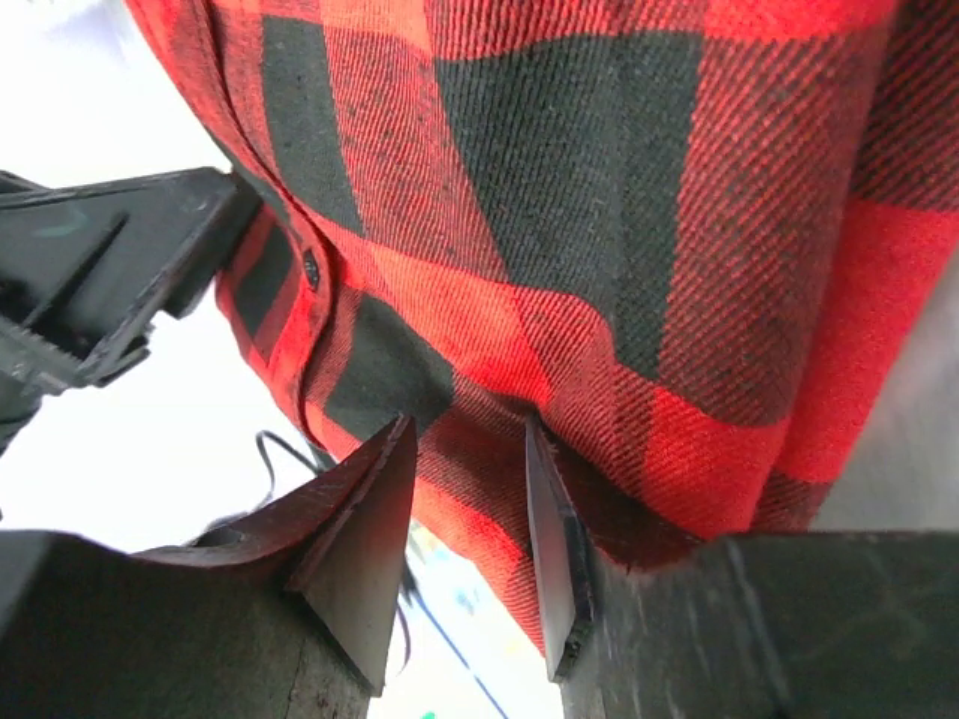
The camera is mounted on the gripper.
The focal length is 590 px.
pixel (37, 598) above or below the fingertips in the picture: below
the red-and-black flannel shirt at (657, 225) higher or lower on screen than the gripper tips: higher
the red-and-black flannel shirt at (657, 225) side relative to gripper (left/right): right
